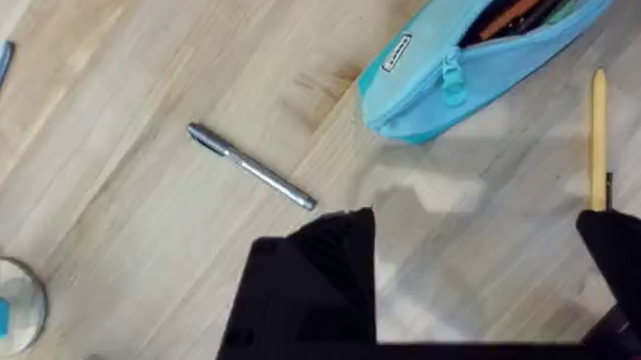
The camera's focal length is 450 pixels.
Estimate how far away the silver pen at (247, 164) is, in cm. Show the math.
Physical span: about 14.1 cm
Endpoints: (189, 126), (313, 207)
Apparent span = sqrt((313 - 189)^2 + (207 - 126)^2) = 148 px
Distance from the camera = focal length * physical span / apparent span = 450 * 14.1 / 148 = 42.9 cm
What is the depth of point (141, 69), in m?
0.43
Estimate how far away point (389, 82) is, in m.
0.33
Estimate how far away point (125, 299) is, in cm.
44.3
